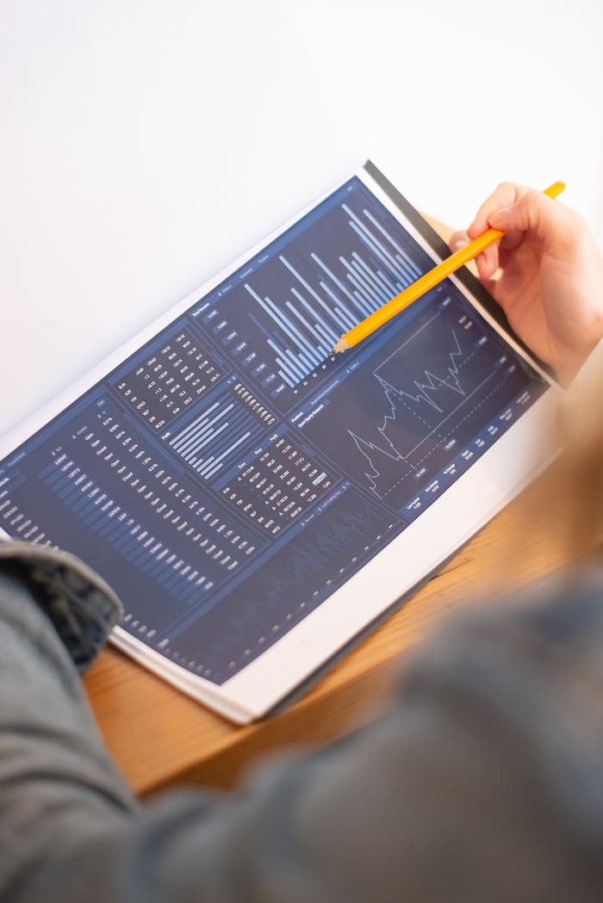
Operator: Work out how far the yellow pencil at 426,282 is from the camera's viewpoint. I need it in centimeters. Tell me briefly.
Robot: The yellow pencil at 426,282 sits about 80.4 cm away.
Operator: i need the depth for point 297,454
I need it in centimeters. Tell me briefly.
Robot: About 75.2 cm from the camera.
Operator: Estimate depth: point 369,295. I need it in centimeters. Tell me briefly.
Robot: 80.2 cm, roughly.
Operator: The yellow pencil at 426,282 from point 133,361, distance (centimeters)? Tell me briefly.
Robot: 17.8 cm or so.
